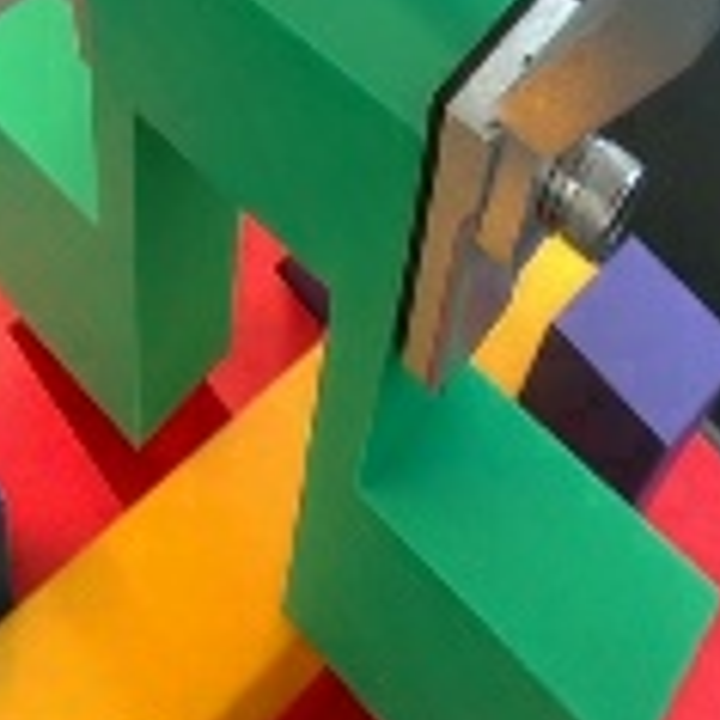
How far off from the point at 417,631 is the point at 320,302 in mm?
118

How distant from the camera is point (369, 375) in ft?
0.435

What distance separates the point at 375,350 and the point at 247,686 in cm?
7.4

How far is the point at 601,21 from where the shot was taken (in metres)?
0.095

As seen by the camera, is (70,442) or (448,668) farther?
(70,442)

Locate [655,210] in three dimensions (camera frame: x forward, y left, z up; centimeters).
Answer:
(34.0, -9.9, 3.8)

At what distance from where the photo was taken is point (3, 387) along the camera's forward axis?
0.230m

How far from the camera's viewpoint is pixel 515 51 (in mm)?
111

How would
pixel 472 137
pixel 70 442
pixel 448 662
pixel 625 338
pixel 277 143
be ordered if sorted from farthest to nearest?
pixel 70 442
pixel 625 338
pixel 448 662
pixel 277 143
pixel 472 137

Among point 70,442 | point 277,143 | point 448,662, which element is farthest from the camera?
point 70,442

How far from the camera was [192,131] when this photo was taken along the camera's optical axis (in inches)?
5.33

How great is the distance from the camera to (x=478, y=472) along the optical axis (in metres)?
0.154

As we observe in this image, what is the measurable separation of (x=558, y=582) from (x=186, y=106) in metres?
0.076

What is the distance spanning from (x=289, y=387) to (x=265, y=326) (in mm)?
45

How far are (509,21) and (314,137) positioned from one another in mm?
27

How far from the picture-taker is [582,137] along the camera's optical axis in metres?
0.101

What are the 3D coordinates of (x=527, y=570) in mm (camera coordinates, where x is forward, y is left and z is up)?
(146, -24, -23)

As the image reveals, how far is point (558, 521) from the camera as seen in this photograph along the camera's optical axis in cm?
15.2

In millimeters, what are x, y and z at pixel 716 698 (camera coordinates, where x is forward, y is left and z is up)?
(233, -82, -59)

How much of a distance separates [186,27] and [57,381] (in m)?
0.155

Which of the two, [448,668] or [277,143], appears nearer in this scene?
[277,143]

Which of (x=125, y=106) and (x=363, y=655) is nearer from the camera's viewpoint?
(x=125, y=106)

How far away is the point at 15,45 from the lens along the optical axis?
18.5 centimetres
